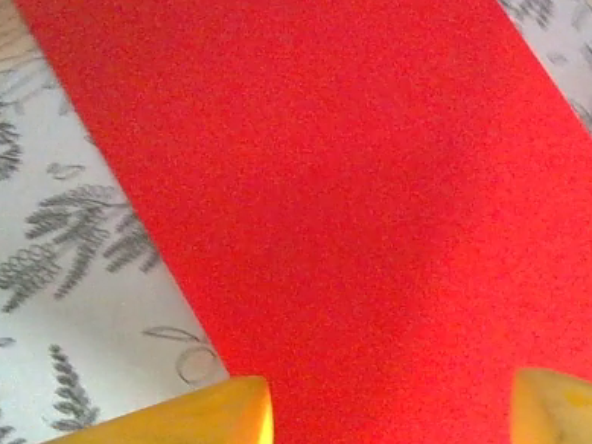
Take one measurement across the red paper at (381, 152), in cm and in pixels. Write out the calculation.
Physical span ~ 10.3 cm
Opposite edges: (179, 279), (533, 57)
Span in the image = sqrt((533 - 179)**2 + (279 - 57)**2) = 418 px
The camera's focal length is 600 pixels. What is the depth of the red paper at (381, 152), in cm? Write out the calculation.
Depth = focal length * physical span / span in the image = 600 * 10.3 / 418 = 14.8 cm
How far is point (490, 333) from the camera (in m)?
0.139
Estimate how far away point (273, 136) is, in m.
0.147
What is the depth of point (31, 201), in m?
0.135
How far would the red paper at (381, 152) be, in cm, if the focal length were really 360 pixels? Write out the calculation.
Depth = focal length * physical span / span in the image = 360 * 10.3 / 418 = 8.9 cm
